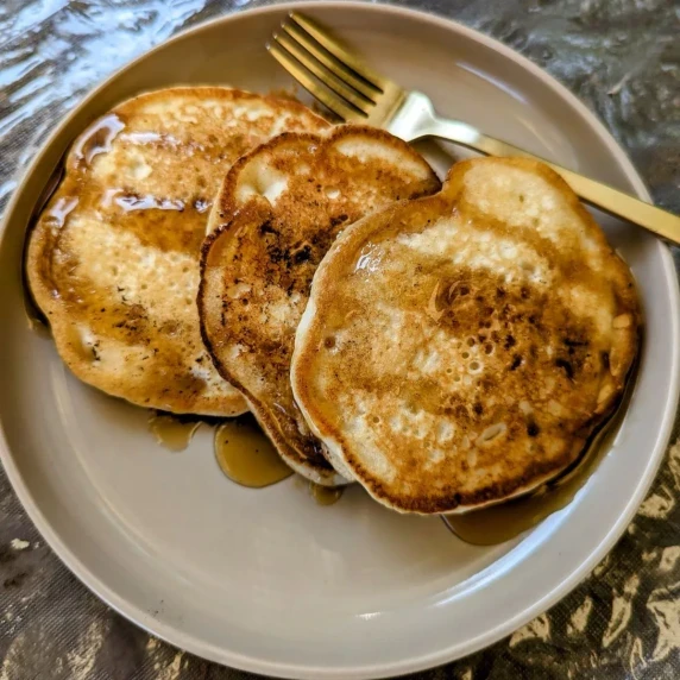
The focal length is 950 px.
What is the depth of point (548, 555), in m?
0.334
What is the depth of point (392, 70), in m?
0.372
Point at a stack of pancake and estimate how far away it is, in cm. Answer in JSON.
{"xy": [337, 293], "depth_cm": 32.4}
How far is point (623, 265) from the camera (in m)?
0.344
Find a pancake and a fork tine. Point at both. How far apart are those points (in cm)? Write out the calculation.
Pancake: at (284, 262), depth ≈ 34.1 cm
Fork tine: at (340, 51), depth ≈ 36.5 cm
Difference in the image plane ≈ 8.5 cm
Depth difference = 36.5 - 34.1 = 2.4 cm
Total distance = sqrt(difference in the image plane^2 + depth difference^2) = sqrt(8.5^2 + 2.4^2) = 8.8 cm
